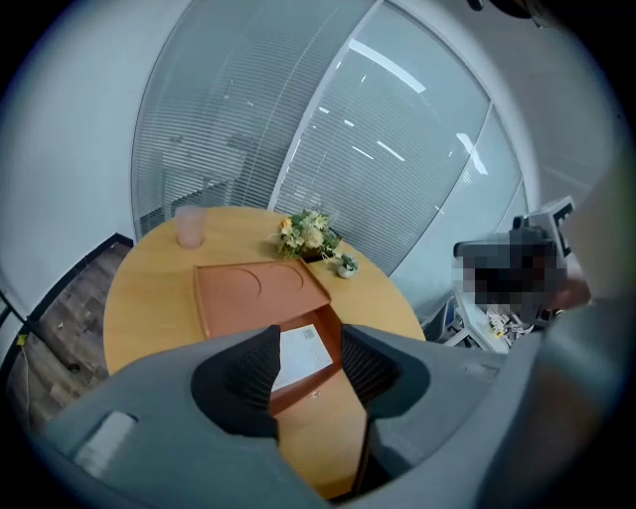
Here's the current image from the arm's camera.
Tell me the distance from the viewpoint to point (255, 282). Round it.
11 in
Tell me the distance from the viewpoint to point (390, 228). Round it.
40 in
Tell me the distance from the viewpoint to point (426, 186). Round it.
33 in
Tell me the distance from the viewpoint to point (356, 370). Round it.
3 in
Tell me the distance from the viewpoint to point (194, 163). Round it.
26 in
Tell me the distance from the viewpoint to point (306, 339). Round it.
10 in
